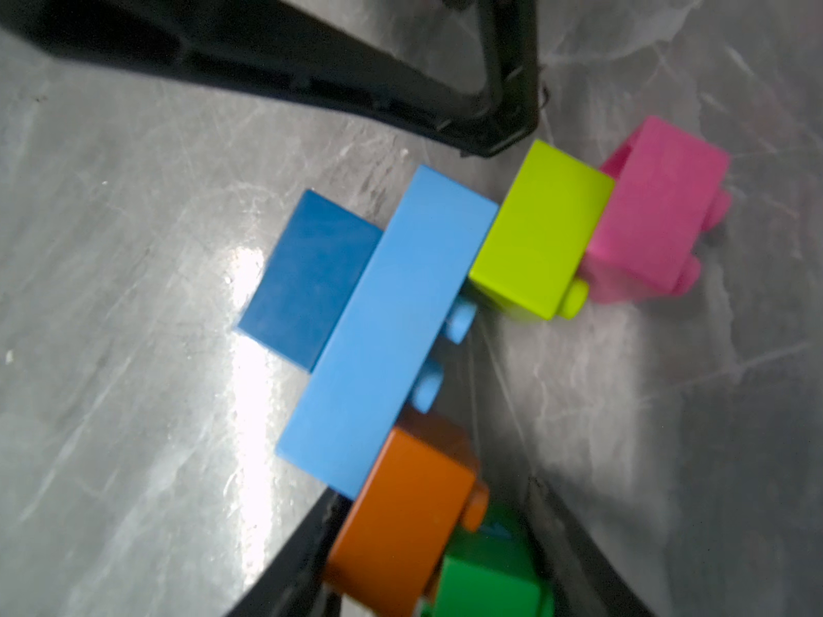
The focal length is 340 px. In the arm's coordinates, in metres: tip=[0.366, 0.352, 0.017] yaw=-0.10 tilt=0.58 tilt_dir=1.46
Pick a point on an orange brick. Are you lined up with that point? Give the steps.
Orange brick: pixel (424, 489)
Spot straight below the gripper: (431, 497)
Error right in the picture ≈ -0.001 m
Error up in the picture ≈ 0.013 m
Picture right, in the arm's axes = (cos(yaw), sin(yaw)) = (cos(-0.10), sin(-0.10)) = (0.995, -0.100)
Picture up, in the arm's axes = (-sin(yaw), cos(yaw)) = (0.100, 0.995)
Move = error right × picture right + error up × picture up = -0.001 × (0.995, -0.100) + 0.013 × (0.100, 0.995) = (0.000, 0.013) m
Target = tip + move = (0.366, 0.352) + (0.000, 0.013) = (0.366, 0.365) m
Distance to move = √(0.000² + 0.013²) = 0.013 m
Lined up (within 0.02 m)? 0.013 < 0.02, so yes
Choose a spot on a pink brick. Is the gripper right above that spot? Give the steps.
Pink brick: pixel (667, 202)
Spot straight below the gripper: (431, 497)
Error right in the picture ≈ 0.046 m
Error up in the picture ≈ 0.065 m
Picture right, in the arm's axes = (cos(yaw), sin(yaw)) = (cos(-0.10), sin(-0.10)) = (0.995, -0.100)
Picture up, in the arm's axes = (-sin(yaw), cos(yaw)) = (0.100, 0.995)
Move = error right × picture right + error up × picture up = 0.046 × (0.995, -0.100) + 0.065 × (0.100, 0.995) = (0.052, 0.060) m
Target = tip + move = (0.366, 0.352) + (0.052, 0.060) = (0.418, 0.412) m
Distance to move = √(0.052² + 0.060²) = 0.079 m
Lined up (within 0.02 m)? 0.079 ≥ 0.02, so no
